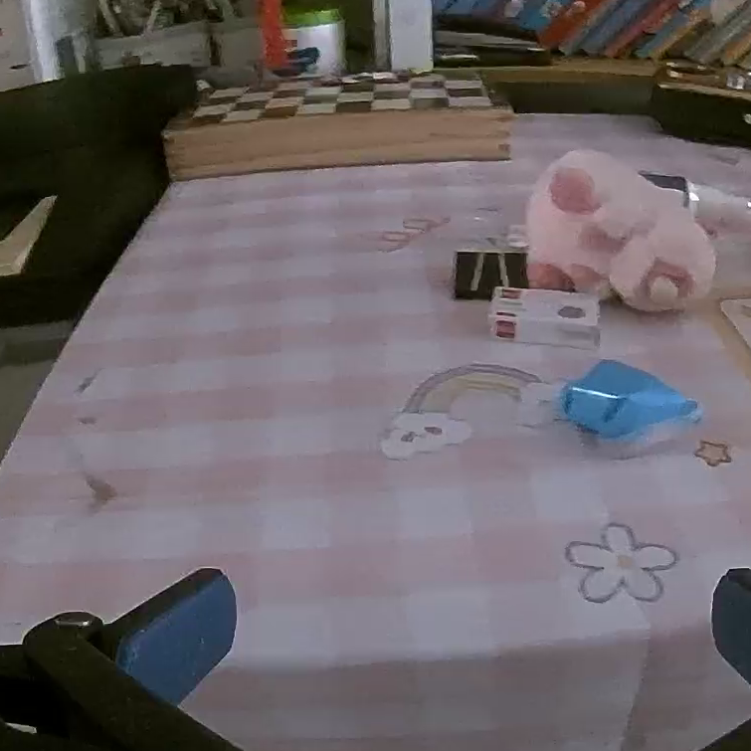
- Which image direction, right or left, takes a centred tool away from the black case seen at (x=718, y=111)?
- left
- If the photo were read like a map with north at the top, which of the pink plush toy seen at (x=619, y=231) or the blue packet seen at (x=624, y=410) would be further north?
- the pink plush toy
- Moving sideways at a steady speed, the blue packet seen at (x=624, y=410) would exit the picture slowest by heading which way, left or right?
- left
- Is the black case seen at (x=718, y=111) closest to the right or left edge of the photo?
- right
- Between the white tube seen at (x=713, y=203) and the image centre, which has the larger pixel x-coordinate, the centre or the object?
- the object
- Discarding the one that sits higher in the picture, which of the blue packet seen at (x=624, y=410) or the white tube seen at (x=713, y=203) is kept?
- the blue packet
